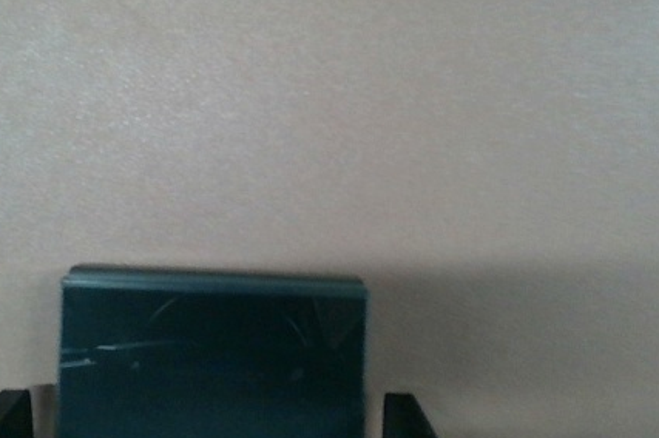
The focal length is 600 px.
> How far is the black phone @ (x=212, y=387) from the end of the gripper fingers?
1.0 inches
